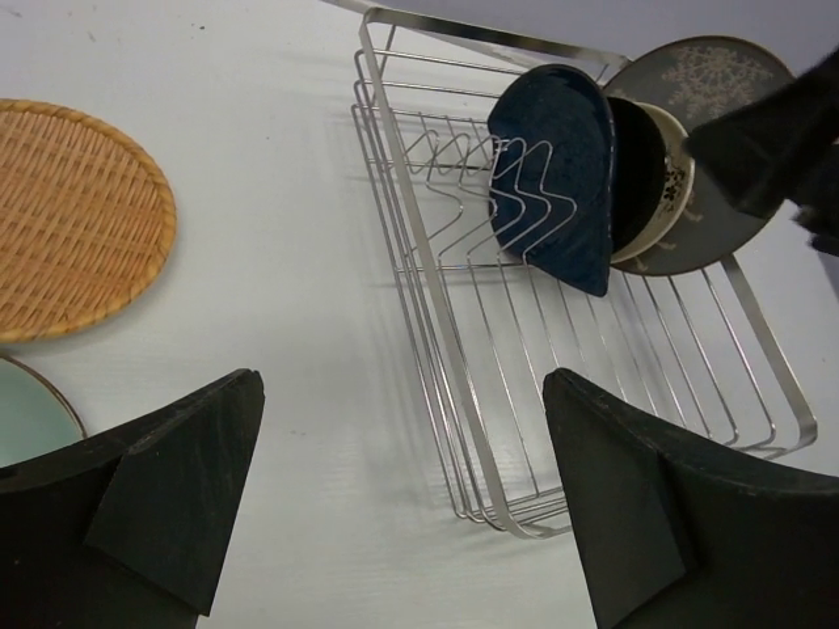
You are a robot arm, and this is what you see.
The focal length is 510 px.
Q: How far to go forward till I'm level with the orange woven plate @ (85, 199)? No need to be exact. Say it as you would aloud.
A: twenty centimetres
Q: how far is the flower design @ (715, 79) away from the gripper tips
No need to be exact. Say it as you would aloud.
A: forty-five centimetres
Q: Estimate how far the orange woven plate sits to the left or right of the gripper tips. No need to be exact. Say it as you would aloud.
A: left by twenty-two centimetres
